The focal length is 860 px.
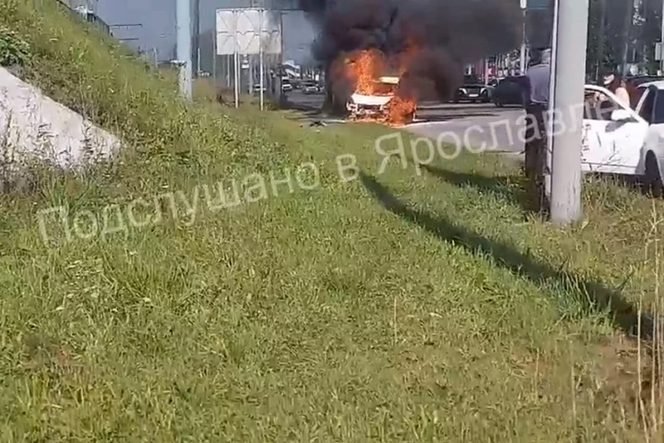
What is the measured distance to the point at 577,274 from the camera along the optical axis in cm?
602

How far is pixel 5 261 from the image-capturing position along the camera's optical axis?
19.2ft

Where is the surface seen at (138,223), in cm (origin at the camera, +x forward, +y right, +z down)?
(711, -160, 1)

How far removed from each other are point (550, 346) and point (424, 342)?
0.68 meters

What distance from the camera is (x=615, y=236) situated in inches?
301

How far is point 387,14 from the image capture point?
30969mm

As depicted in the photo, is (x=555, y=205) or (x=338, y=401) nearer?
(x=338, y=401)

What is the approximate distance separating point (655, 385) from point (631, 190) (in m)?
6.29

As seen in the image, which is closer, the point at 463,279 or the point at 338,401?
the point at 338,401

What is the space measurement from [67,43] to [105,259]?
560cm

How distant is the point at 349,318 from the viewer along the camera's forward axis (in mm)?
5055

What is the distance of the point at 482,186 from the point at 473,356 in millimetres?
6000

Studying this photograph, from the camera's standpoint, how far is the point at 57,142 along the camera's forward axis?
8.65 m

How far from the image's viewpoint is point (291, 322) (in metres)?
4.92

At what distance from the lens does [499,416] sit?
370cm

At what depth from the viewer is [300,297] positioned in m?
5.32

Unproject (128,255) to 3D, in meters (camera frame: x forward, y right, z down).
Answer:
(5.81, -1.37, 0.23)

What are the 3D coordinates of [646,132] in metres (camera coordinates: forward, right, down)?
(10.86, 3.98, -1.13)

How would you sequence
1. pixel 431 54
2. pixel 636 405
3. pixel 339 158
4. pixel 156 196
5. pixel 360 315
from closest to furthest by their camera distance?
pixel 636 405 → pixel 360 315 → pixel 156 196 → pixel 339 158 → pixel 431 54

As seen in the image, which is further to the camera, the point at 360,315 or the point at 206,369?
the point at 360,315

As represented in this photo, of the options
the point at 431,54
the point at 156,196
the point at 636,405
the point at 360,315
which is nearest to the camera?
the point at 636,405

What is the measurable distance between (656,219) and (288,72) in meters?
30.8

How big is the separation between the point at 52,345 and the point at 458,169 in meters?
9.23
